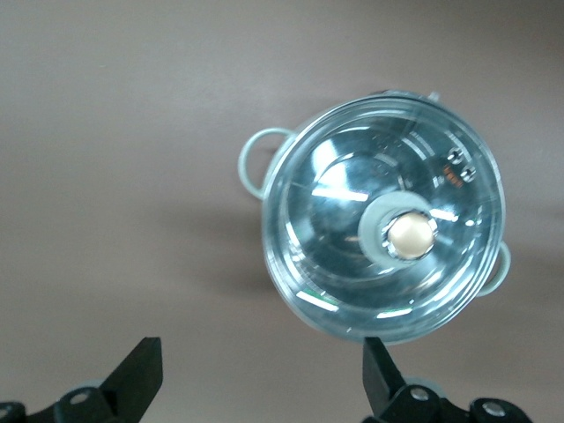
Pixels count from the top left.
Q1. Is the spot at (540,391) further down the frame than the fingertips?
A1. yes

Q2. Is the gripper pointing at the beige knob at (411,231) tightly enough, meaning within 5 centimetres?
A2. no

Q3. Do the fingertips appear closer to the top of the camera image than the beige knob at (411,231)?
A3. no

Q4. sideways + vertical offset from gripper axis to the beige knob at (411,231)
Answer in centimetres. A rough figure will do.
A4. 11 centimetres to the right, 4 centimetres up

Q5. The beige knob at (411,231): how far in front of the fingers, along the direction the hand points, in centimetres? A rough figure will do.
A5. 11 centimetres

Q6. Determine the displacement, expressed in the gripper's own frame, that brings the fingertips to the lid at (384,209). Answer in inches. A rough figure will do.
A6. 4 inches to the right, 2 inches up, 5 inches forward

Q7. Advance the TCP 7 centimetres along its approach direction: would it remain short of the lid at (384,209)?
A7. yes

